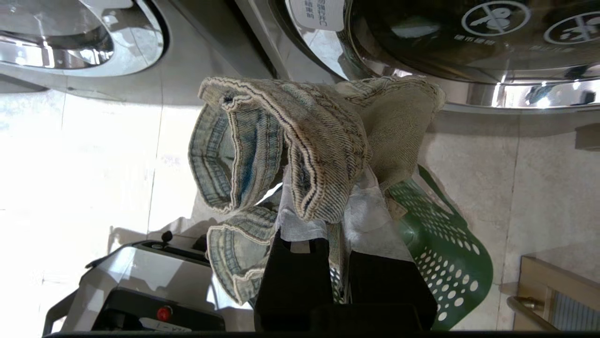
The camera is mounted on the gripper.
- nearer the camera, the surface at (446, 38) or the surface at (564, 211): the surface at (446, 38)
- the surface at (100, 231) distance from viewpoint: 92.9 centimetres
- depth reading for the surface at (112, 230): 92.4 centimetres
